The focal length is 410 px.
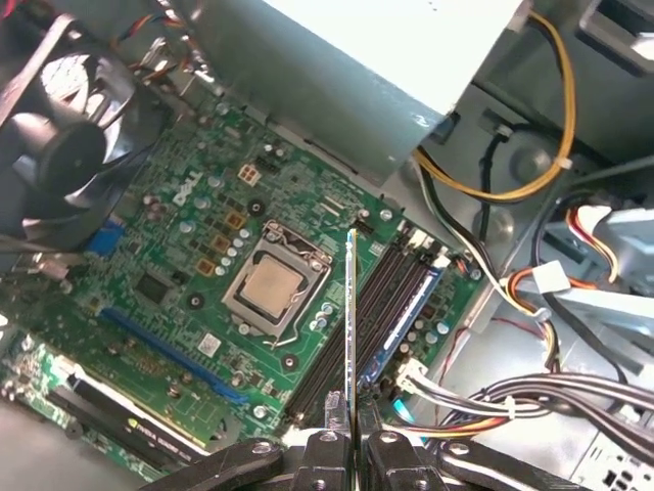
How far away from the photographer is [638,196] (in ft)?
0.68

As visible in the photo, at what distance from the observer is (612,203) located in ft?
0.70

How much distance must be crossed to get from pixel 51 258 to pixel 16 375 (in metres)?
0.09

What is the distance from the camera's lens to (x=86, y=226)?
212 millimetres

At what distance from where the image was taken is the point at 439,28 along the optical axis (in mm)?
133

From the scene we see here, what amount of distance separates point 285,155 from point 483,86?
5.84 inches

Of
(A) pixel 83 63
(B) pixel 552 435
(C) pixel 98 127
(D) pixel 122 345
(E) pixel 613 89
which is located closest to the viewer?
(A) pixel 83 63

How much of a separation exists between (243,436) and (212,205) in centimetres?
15.7

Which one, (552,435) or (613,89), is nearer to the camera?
(613,89)

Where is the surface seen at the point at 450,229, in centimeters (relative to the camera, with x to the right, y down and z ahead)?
(8.3, -1.4, 27.0)

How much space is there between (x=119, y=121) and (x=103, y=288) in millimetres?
125

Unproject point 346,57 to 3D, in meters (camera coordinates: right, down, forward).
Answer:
(0.007, -0.066, 0.137)

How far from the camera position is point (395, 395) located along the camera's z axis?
0.841 feet

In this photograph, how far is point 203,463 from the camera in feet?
0.29

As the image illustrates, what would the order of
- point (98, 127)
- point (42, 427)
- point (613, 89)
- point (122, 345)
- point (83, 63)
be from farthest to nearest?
point (42, 427) > point (122, 345) > point (613, 89) > point (98, 127) > point (83, 63)

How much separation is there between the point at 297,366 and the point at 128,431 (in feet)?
0.38

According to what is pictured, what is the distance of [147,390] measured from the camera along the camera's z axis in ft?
0.70

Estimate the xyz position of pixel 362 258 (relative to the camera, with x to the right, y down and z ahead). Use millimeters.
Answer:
(25, 5, 275)

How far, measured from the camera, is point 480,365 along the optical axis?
291 mm

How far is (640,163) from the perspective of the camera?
0.22 m

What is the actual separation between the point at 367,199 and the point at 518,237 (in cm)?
11.2

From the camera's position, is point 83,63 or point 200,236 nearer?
point 83,63

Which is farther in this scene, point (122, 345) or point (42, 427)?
point (42, 427)
